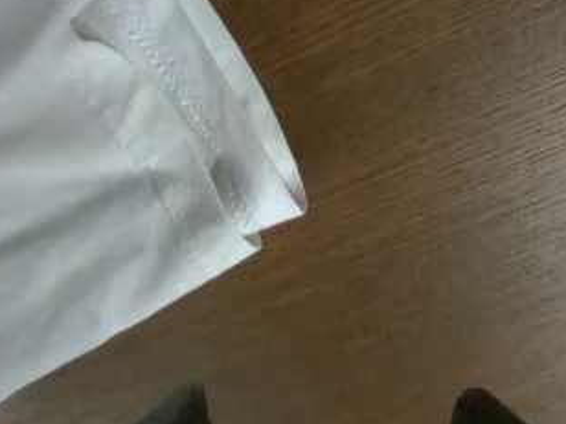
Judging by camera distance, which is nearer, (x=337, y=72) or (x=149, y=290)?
(x=337, y=72)

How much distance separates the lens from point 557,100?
0.603 ft

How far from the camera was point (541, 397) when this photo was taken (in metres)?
0.231

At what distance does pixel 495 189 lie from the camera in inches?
7.78

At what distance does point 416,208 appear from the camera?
202 mm

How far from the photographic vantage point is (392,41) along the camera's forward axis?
0.180m

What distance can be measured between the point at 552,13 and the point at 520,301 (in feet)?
0.336

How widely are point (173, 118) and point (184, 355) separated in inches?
3.64

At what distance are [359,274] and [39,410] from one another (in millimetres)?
140

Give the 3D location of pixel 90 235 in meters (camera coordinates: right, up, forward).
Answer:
(-0.065, -0.008, 0.210)

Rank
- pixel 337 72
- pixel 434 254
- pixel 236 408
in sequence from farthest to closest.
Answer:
pixel 236 408 > pixel 434 254 > pixel 337 72

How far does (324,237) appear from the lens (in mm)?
208

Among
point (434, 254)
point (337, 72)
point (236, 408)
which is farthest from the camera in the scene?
point (236, 408)

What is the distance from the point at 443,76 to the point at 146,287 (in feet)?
0.411

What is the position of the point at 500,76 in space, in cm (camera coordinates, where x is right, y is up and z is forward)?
(6.9, 4.3, 18.2)

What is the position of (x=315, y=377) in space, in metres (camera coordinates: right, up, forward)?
(0.013, -0.064, 0.233)

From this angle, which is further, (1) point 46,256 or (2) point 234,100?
(1) point 46,256

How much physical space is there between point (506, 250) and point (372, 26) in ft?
0.301

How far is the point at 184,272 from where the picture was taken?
0.214 m

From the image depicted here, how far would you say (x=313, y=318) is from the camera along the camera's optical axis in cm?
22.2

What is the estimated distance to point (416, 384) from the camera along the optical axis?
23.2cm

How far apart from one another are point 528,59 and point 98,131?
0.138m
